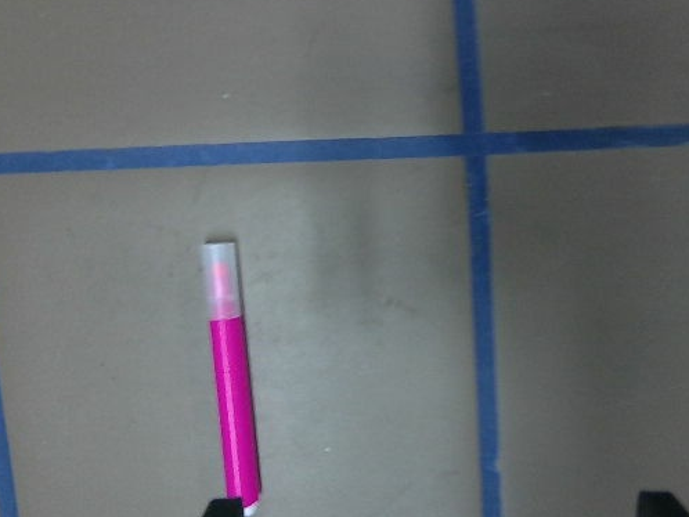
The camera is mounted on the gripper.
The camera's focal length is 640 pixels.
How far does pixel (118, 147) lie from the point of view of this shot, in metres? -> Roughly 0.306 metres from the viewpoint.
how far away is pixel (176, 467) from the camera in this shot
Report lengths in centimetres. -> Around 32.1 centimetres.
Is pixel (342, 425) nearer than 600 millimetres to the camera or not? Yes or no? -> yes
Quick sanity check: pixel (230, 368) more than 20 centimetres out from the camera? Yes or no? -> yes
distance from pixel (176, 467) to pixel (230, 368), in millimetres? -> Estimated: 62 millimetres.
